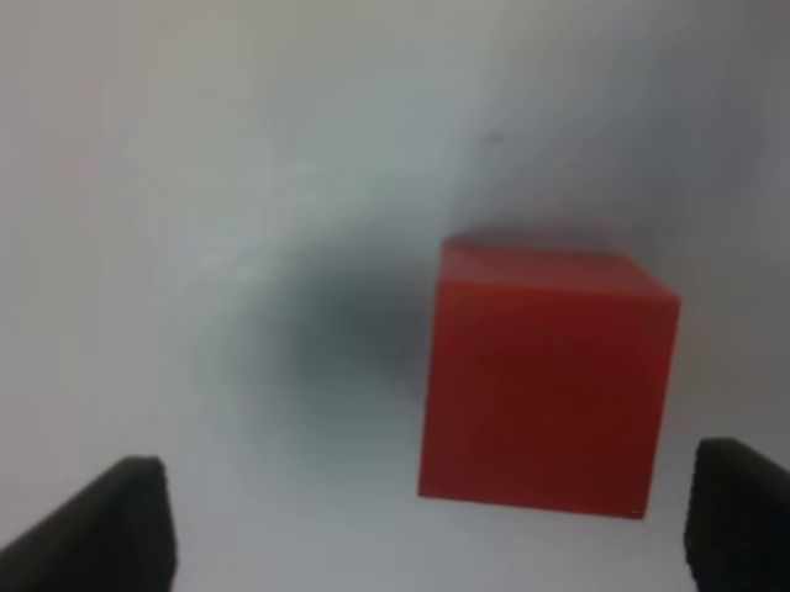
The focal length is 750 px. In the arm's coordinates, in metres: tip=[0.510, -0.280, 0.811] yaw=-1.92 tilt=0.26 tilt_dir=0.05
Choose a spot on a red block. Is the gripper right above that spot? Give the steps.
Red block: at (552, 342)
Where the gripper would land: (416, 459)
Offset right in the image ~ 0.022 m
Offset up in the image ~ 0.022 m
Image right, in the arm's axes = (cos(yaw), sin(yaw)) = (cos(-1.92), sin(-1.92)) = (-0.342, -0.940)
Image up, in the arm's axes = (-sin(yaw), cos(yaw)) = (0.940, -0.342)
Move = offset right * image right + offset up * image up = 0.022 * (-0.342, -0.940) + 0.022 * (0.940, -0.342) = (0.013, -0.028) m
Goal = tip + move = (0.510, -0.280) + (0.013, -0.028) = (0.523, -0.308) m
Length of the move = sqrt(0.013**2 + (-0.028)**2) = 0.031 m
Lined up (within 0.02 m)? 0.031 >= 0.02, so no
